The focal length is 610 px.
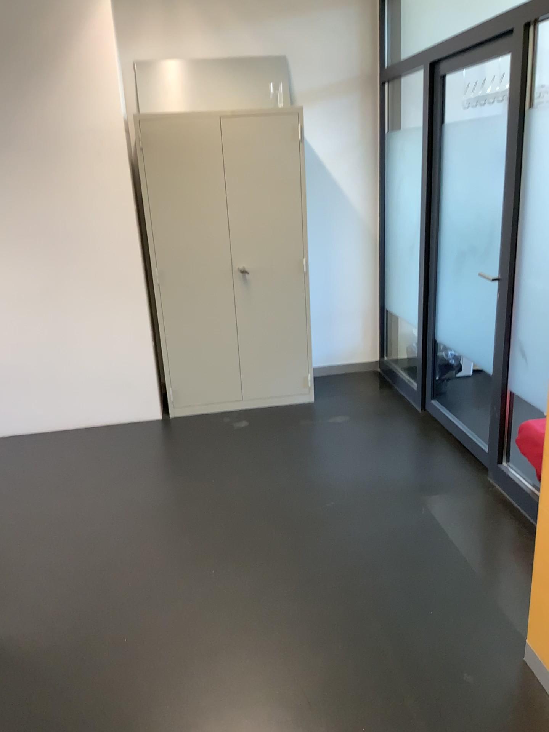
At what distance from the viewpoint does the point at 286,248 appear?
389cm

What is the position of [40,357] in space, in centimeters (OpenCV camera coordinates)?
(-148, 0, 387)

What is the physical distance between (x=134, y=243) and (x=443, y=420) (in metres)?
2.19

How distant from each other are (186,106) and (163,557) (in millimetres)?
2937

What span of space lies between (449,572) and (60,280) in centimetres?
275

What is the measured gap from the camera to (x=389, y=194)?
4375 mm

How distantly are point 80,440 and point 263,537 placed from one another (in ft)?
5.37

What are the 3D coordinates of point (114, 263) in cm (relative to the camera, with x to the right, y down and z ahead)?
(-98, -59, 378)

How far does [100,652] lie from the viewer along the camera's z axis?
82.7 inches

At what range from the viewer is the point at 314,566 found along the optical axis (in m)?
2.49

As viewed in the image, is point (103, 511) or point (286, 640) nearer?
point (286, 640)

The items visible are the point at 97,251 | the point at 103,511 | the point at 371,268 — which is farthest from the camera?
the point at 371,268

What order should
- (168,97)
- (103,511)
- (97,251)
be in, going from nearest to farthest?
(103,511) < (97,251) < (168,97)

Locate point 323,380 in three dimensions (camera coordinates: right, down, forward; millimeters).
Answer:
(383, 172, 4691)

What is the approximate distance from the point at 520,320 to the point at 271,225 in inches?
66.5

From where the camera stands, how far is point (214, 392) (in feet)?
13.5

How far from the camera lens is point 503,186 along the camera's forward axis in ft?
8.70

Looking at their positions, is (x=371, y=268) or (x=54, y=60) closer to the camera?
(x=54, y=60)

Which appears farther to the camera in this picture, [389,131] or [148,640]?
[389,131]

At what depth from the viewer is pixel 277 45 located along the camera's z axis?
4023 mm

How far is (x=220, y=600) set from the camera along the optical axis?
232cm

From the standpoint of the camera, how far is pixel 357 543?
2.62m

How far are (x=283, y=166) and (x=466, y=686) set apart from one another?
115 inches
